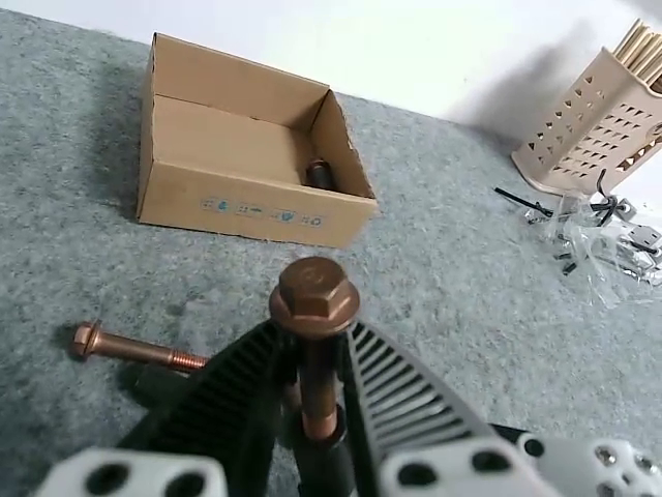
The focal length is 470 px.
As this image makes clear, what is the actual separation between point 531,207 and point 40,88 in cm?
47.7

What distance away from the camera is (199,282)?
281mm

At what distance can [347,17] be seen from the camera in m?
0.462

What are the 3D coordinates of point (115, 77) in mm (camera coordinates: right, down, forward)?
(-172, -137, 375)

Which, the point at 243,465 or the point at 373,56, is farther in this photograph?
the point at 373,56

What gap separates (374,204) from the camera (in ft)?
1.057

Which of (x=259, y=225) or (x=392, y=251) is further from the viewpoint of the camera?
(x=392, y=251)

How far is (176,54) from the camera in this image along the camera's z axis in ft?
1.161

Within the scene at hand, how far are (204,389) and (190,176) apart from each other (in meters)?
0.193

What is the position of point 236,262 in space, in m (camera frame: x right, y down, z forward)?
(-0.061, 0.009, 0.303)

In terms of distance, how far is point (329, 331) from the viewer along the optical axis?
0.349ft

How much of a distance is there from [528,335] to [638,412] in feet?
0.348

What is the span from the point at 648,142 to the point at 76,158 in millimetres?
593

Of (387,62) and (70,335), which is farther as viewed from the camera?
(387,62)

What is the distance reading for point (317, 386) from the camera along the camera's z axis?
4.69 inches

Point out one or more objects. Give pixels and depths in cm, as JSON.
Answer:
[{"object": "held bolt", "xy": [314, 295], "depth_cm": 10.4}]

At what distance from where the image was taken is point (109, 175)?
306mm

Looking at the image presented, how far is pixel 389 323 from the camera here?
0.323 metres
